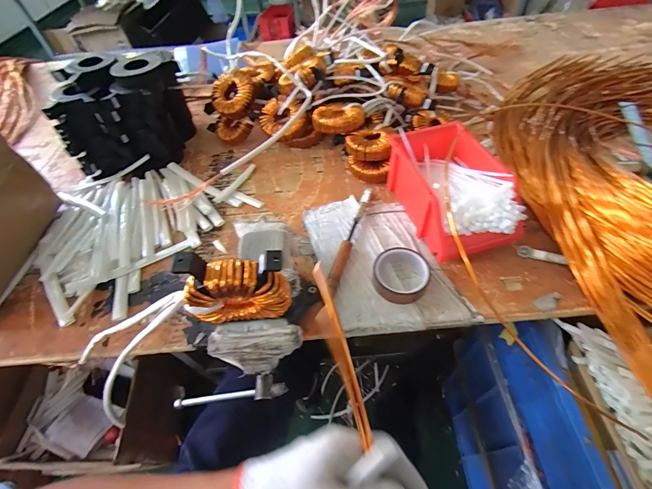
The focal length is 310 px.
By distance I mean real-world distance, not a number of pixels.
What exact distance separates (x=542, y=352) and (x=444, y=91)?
663 mm

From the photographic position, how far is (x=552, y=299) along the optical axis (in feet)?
1.62

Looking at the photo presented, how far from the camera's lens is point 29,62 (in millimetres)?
1140

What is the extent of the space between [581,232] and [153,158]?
88.6 cm

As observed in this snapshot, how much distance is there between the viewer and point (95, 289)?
1.803 feet

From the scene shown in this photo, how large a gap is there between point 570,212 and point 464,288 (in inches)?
9.97

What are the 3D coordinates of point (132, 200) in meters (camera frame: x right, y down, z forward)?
(-0.417, -0.096, 0.668)

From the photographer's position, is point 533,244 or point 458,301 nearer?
point 458,301

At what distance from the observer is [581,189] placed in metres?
0.56

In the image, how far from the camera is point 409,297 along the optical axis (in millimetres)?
501

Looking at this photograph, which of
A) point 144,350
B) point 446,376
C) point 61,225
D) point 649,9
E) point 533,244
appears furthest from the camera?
point 649,9

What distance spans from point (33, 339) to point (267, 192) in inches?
19.16

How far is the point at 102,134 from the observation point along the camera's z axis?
0.67 metres

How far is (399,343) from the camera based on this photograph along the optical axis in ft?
3.73

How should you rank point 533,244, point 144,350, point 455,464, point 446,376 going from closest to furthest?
point 144,350, point 533,244, point 455,464, point 446,376

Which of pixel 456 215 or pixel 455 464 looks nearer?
pixel 456 215

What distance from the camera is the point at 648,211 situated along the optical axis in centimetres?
57.1

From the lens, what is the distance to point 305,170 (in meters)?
0.74

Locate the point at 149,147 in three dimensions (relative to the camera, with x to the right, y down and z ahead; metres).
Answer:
(-0.406, -0.224, 0.714)

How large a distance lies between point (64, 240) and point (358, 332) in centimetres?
59.2

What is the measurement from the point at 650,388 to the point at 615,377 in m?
0.09

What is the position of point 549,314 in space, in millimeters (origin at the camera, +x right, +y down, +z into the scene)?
(347, 109, 482)

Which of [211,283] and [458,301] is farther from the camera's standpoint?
[458,301]
